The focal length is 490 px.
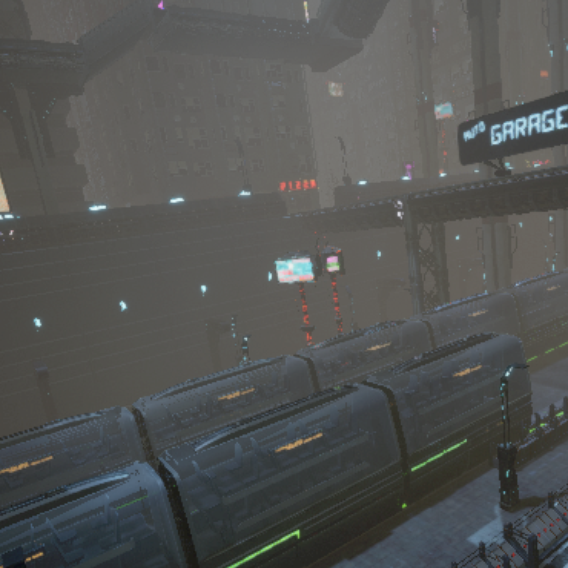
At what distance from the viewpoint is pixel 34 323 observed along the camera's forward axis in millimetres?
33904

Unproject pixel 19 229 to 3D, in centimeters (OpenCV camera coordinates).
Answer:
(-1682, -322, 3385)

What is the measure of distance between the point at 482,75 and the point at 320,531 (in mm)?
34833

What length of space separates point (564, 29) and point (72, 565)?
164 ft

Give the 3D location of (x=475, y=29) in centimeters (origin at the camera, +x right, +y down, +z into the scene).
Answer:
(1436, -1853, 3751)

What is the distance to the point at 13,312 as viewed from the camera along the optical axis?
109 ft

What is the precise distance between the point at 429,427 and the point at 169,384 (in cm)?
2298

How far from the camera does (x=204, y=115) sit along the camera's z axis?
51.4 m

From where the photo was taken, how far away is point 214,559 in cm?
1380

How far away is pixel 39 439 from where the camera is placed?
19883 mm

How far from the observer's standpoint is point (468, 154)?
2486cm

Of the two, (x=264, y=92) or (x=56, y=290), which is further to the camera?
(x=264, y=92)

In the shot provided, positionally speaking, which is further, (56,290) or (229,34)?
(229,34)

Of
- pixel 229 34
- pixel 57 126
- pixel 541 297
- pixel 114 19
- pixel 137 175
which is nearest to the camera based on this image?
pixel 541 297

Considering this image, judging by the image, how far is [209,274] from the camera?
39.6 metres

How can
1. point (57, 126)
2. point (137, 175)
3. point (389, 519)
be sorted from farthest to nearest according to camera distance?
point (137, 175) > point (57, 126) > point (389, 519)

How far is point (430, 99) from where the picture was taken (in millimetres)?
55231

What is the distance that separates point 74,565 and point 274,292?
1215 inches

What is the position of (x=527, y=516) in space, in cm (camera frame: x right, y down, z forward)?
(872, 833, 1604)

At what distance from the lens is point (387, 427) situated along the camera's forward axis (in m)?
17.6

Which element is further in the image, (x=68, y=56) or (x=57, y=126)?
(x=57, y=126)

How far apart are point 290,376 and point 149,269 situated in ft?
55.1

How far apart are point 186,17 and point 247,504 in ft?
117
